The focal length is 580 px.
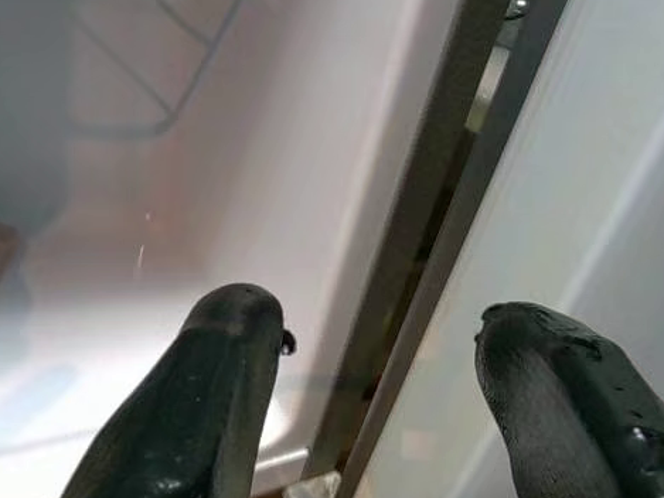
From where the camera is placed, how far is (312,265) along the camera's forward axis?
0.826ft

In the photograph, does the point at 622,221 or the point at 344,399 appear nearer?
the point at 622,221

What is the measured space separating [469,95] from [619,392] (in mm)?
136

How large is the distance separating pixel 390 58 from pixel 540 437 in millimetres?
156

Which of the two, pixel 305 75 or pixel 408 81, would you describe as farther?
pixel 305 75

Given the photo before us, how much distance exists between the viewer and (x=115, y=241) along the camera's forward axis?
13.67 inches

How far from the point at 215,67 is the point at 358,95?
0.129 m

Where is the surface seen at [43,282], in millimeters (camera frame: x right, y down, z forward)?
(-153, 18, 304)

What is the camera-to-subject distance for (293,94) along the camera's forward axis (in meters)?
0.257

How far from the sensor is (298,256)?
261 millimetres

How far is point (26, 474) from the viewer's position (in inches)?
8.33

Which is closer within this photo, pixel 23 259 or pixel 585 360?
pixel 585 360

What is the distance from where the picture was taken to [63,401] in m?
0.245

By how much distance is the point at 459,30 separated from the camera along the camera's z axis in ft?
0.587

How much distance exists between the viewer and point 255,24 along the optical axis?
279 millimetres

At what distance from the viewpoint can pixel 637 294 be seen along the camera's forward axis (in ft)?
0.476

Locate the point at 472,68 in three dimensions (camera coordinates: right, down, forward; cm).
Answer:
(4.5, -5.7, 18.3)

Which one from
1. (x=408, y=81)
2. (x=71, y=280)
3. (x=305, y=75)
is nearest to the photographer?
(x=408, y=81)

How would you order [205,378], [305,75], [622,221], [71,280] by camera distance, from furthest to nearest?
[71,280] > [305,75] > [622,221] > [205,378]

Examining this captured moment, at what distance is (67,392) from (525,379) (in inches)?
8.83

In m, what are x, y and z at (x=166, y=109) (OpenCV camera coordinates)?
(-0.098, -0.083, 0.343)

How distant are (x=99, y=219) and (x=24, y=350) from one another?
10.7 centimetres

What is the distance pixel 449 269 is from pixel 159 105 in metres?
0.218
